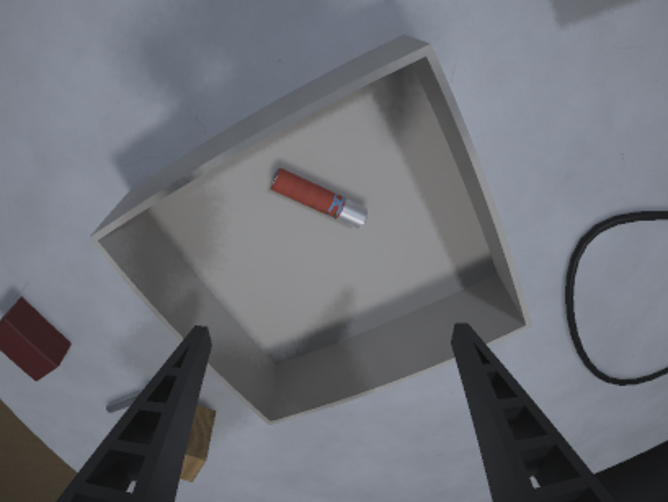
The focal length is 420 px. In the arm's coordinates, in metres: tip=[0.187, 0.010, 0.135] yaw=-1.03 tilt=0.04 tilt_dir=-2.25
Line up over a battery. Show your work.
Battery: at (319, 198)
Spot straight below the gripper: (327, 213)
Gap right in the image ≈ -0.004 m
Gap up in the image ≈ 0.007 m
Image right, in the arm's axes = (cos(yaw), sin(yaw)) = (cos(-1.03), sin(-1.03)) = (0.515, -0.857)
Image up, in the arm's axes = (-sin(yaw), cos(yaw)) = (0.857, 0.515)
Move = gap right · image right + gap up · image up = -0.004 · (0.515, -0.857) + 0.007 · (0.857, 0.515) = (0.004, 0.007) m
Target = tip + move = (0.187, 0.010) + (0.004, 0.007) = (0.191, 0.017) m
Distance to move = √(0.004² + 0.007²) = 0.008 m
Lined up already (within 0.02 m)? 0.008 < 0.02, so yes
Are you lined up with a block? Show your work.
Block: at (30, 340)
Spot straight below the gripper: (327, 213)
Gap right in the image ≈ -0.191 m
Gap up in the image ≈ -0.081 m
Image right, in the arm's axes = (cos(yaw), sin(yaw)) = (cos(-1.03), sin(-1.03)) = (0.515, -0.857)
Image up, in the arm's axes = (-sin(yaw), cos(yaw)) = (0.857, 0.515)
Move = gap right · image right + gap up · image up = -0.191 · (0.515, -0.857) + (-0.081) · (0.857, 0.515) = (-0.168, 0.122) m
Target = tip + move = (0.187, 0.010) + (-0.168, 0.122) = (0.019, 0.132) m
Distance to move = √((-0.168)² + 0.122²) = 0.208 m
Lined up (within 0.02 m)? 0.208 ≥ 0.02, so no
